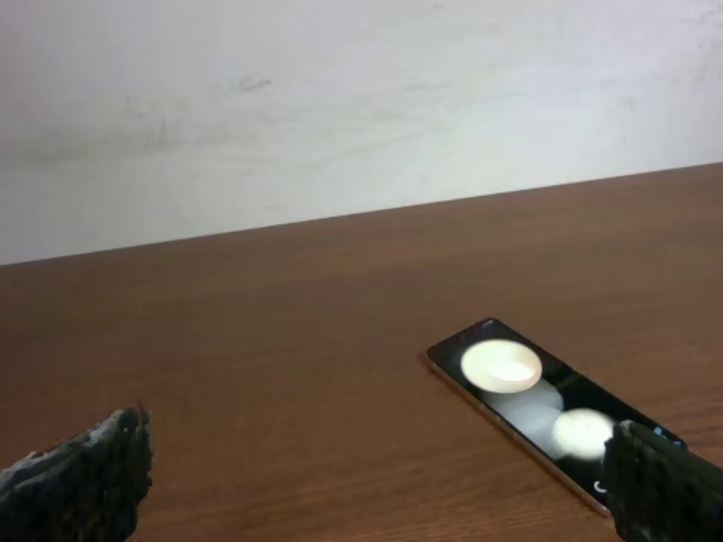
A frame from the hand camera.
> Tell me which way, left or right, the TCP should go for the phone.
Right
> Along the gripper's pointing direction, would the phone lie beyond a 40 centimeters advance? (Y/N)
N
